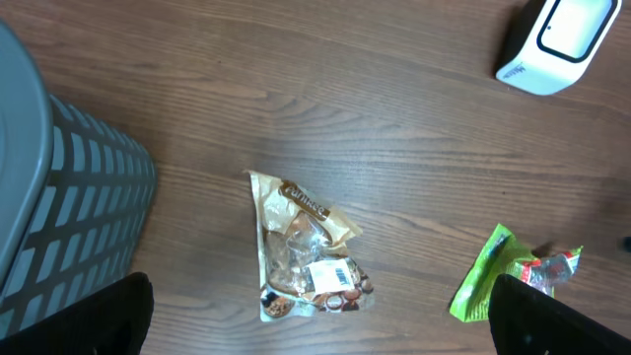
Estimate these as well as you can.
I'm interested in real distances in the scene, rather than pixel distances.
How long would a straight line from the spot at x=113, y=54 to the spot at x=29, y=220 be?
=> Approximately 13.0 inches.
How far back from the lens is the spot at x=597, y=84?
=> Approximately 18.6 inches.
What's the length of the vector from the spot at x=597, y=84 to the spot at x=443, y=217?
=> Approximately 12.3 inches.
